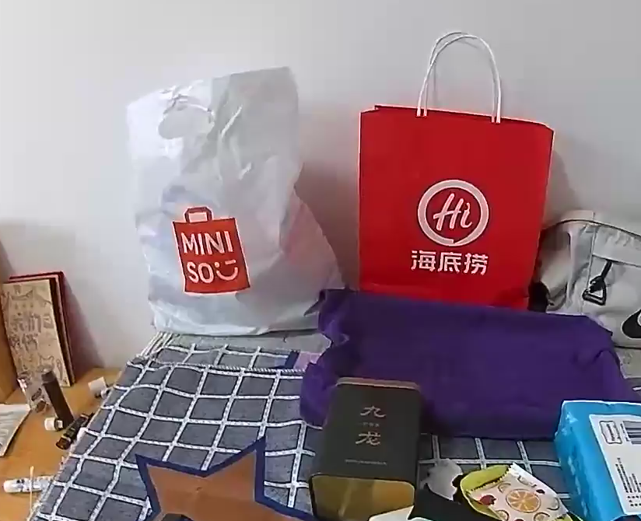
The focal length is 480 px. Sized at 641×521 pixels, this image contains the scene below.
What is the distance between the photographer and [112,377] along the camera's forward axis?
32.85 inches

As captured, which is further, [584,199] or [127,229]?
[127,229]

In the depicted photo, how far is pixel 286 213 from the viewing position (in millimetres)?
521

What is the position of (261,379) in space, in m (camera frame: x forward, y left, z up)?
(0.519, 0.067, -0.129)

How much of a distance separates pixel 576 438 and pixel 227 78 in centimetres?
46.6

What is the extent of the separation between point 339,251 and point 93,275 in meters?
0.447

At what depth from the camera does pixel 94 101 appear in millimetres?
687

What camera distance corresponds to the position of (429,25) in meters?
0.588

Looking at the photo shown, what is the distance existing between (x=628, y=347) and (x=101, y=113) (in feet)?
2.825

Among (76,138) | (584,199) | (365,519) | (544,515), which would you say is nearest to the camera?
(544,515)

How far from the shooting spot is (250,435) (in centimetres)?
44.1

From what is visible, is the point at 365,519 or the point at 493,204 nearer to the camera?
the point at 365,519

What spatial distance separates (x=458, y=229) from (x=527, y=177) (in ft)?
0.348

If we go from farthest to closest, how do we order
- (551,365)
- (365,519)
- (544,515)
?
(551,365) → (365,519) → (544,515)

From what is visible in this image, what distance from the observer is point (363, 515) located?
32.8 cm

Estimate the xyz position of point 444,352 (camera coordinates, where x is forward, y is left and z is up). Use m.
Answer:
(0.546, -0.146, -0.108)

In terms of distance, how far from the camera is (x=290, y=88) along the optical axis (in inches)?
19.19

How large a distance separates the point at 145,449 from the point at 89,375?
0.515 m

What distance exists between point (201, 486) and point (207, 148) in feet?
1.078

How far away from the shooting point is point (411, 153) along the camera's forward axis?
546mm

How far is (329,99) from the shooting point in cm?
64.6

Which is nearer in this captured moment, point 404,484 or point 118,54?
point 404,484

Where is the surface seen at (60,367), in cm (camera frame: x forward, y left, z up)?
(80.9, 50.5, -16.8)
